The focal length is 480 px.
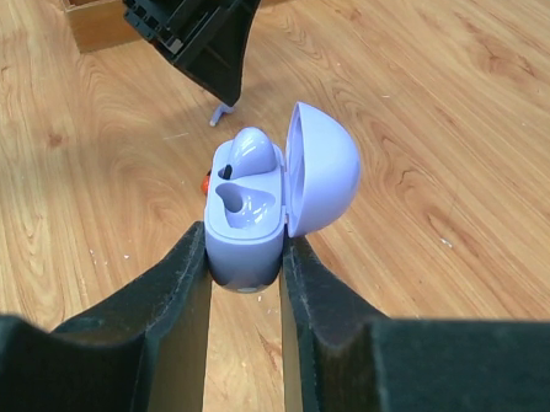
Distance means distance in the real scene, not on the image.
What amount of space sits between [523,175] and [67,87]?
1.379 ft

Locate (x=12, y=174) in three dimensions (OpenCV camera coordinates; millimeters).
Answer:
(-215, -26, 386)

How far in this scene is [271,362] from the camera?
0.298 metres

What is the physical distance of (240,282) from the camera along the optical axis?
0.397ft

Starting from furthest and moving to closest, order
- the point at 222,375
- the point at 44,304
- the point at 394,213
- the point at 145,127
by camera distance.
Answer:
the point at 145,127 → the point at 394,213 → the point at 44,304 → the point at 222,375

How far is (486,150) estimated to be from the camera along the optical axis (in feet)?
1.349

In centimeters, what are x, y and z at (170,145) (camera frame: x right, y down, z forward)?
(-9.0, -5.2, 40.7)

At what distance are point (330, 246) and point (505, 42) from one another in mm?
337

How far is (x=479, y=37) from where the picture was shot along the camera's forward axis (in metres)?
0.517

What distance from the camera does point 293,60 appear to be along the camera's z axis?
1.591 feet

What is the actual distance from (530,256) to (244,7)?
0.269m

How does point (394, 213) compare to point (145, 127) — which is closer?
point (394, 213)

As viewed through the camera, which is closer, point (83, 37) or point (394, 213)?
point (394, 213)

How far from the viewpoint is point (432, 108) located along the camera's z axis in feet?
1.452

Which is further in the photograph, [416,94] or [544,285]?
[416,94]

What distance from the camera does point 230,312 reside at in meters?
0.317

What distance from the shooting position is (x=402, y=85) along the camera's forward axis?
462 mm

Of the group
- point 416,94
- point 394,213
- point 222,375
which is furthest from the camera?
point 416,94

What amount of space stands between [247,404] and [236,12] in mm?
251

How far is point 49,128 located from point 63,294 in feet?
0.561

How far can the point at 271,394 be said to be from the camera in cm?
28.7

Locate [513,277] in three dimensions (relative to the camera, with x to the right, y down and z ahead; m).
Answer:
(0.166, 0.049, 0.337)

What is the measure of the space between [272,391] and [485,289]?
0.523 ft
